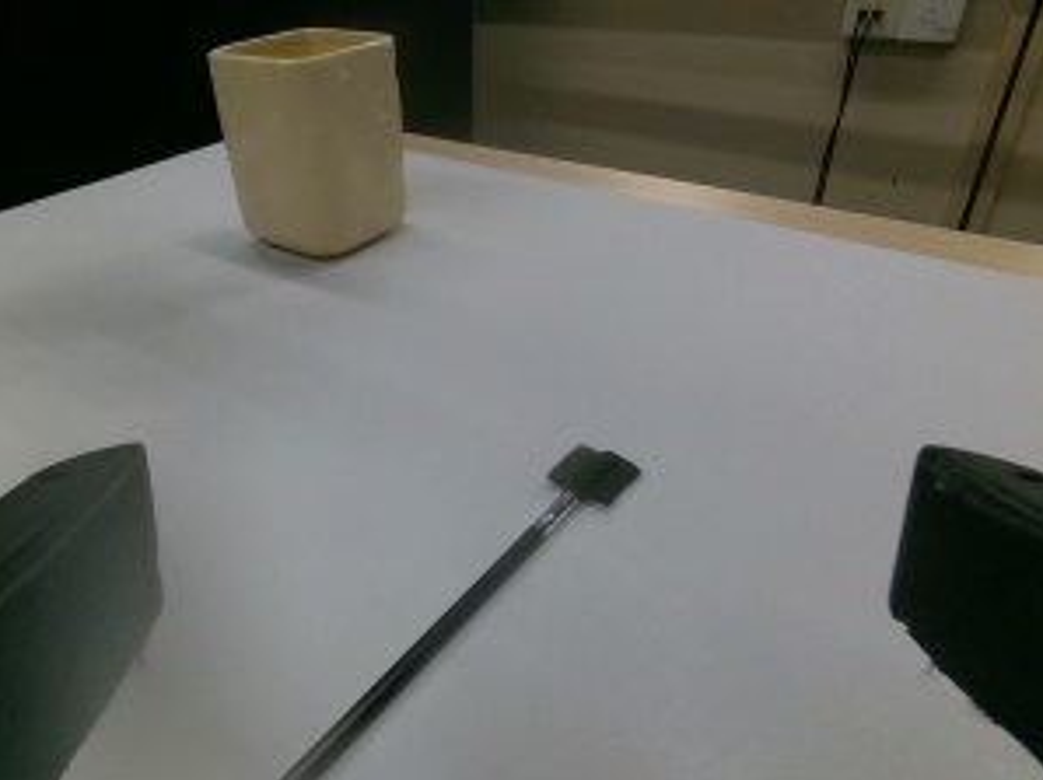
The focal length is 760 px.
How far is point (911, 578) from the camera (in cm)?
9.1
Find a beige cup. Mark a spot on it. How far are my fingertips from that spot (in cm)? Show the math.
Where the fingertips would meet: at (513, 462), depth ≈ 11.2 cm
Beige cup: at (309, 78), depth ≈ 38.4 cm
Forward = object depth − fingertip depth = 38.4 − 11.2 = 27.2 cm
Right of the fingertips ≈ -8.1 cm
Down from the fingertips ≈ -17.8 cm
Total distance = √(forward² + right² + down²) = √(27.2² + (-8.1)² + (-17.8)²) = 33.5 cm
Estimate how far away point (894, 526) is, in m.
0.242
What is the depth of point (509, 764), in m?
0.186
